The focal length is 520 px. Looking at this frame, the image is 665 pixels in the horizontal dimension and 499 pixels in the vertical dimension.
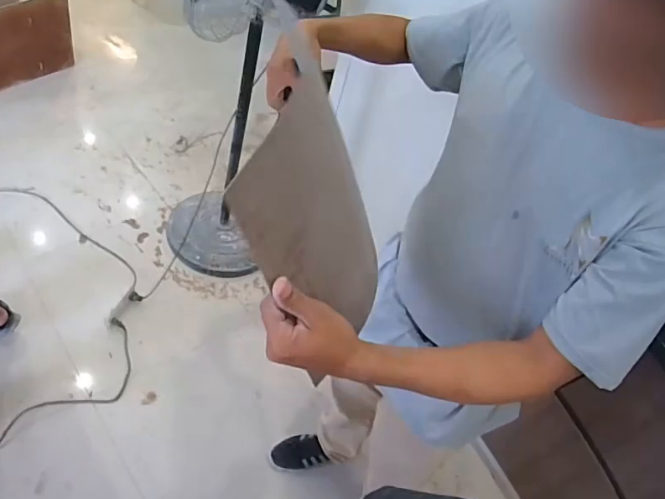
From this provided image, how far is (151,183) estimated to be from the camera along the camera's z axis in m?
2.069

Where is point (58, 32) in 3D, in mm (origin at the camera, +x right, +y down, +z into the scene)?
(-1348, -1249, 2349)

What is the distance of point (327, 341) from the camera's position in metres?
0.465

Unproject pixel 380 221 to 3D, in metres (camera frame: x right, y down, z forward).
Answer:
(0.141, -0.083, 1.511)

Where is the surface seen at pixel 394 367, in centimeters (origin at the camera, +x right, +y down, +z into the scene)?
(6.4, 11.2, 50.1)

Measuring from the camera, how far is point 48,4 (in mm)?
2167

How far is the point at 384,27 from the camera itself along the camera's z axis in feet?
2.556

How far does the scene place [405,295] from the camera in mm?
792

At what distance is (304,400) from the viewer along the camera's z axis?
5.371ft

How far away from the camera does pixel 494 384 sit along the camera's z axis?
0.521 meters

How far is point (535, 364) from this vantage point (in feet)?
1.741

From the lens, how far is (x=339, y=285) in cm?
55.5
